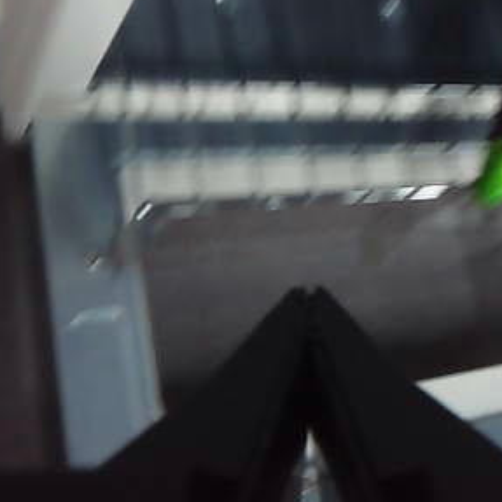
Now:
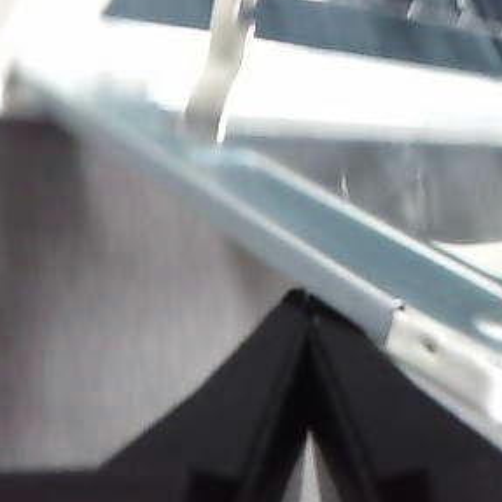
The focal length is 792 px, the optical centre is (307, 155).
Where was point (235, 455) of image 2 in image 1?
on the gripper
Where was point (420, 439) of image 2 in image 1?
on the gripper
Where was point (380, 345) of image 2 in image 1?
moved
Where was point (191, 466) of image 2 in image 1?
on the gripper
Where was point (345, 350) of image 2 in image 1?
on the gripper
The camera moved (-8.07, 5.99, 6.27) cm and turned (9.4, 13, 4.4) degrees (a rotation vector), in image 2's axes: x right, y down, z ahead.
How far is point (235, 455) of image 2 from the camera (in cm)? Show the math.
In image 1: it moves with the camera, so can't triangulate
Depth ≈ 8.1 cm
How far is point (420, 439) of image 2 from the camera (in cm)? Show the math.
In image 1: it moves with the camera, so can't triangulate
Depth ≈ 8.3 cm
